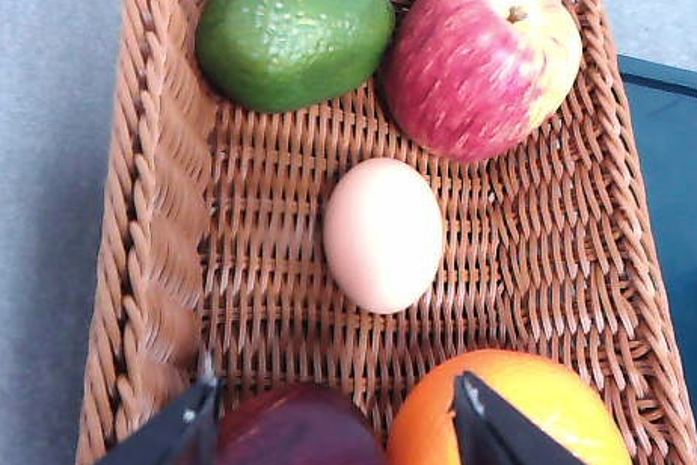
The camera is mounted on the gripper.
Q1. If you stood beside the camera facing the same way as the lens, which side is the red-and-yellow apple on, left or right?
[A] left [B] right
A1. B

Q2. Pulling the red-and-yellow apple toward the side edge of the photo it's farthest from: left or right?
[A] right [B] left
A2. B

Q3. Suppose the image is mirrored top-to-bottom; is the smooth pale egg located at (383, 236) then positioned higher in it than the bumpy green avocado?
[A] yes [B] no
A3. A

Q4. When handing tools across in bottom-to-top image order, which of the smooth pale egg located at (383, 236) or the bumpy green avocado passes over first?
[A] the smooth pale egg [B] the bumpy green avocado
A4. A

